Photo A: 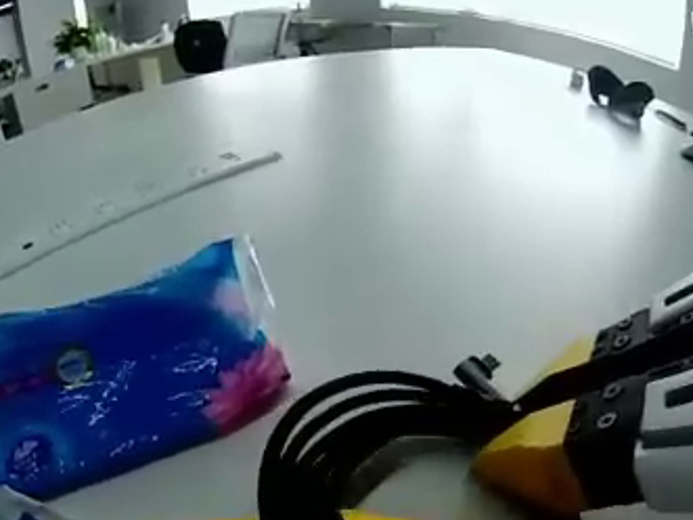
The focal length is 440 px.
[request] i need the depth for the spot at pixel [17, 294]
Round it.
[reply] In this image, the depth of the spot at pixel [17, 294] is roughly 0.23 m.
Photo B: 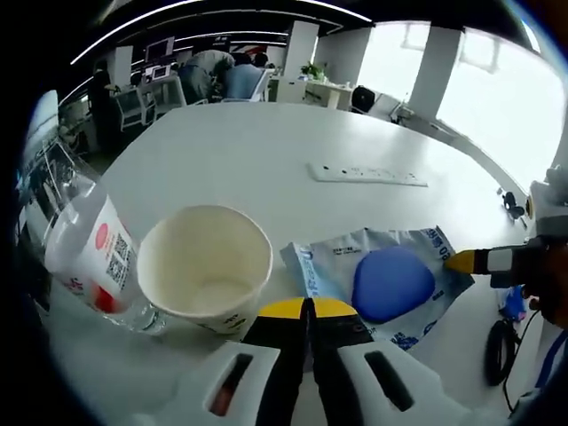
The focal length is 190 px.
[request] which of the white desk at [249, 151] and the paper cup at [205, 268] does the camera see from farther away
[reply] Between the white desk at [249, 151] and the paper cup at [205, 268], the one lying at greater depth is the white desk.
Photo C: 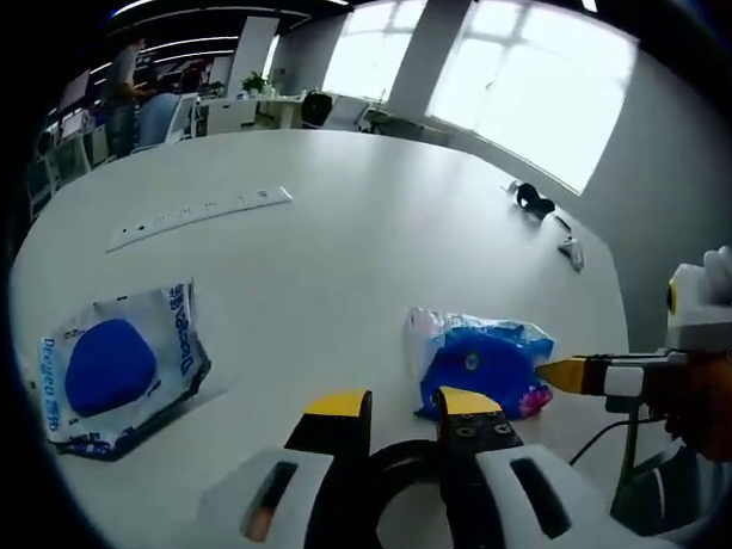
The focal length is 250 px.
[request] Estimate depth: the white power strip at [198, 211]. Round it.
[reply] In this image, the depth of the white power strip at [198, 211] is roughly 0.29 m.
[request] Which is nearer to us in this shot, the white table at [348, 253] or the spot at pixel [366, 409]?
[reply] Depth-wise, of the white table at [348, 253] and the spot at pixel [366, 409], the nearer is the spot at pixel [366, 409].
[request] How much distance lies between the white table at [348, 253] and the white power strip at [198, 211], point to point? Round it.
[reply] The white table at [348, 253] and the white power strip at [198, 211] sit about 0.23 m from each other.
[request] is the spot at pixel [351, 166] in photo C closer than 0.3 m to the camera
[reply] nope
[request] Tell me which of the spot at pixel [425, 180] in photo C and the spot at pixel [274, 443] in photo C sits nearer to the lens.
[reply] For the spot at pixel [425, 180] in photo C versus the spot at pixel [274, 443] in photo C, closer to the camera is the spot at pixel [274, 443] in photo C.
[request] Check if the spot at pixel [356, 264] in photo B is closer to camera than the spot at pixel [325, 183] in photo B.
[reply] yep
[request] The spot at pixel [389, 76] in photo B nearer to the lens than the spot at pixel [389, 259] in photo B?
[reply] nope
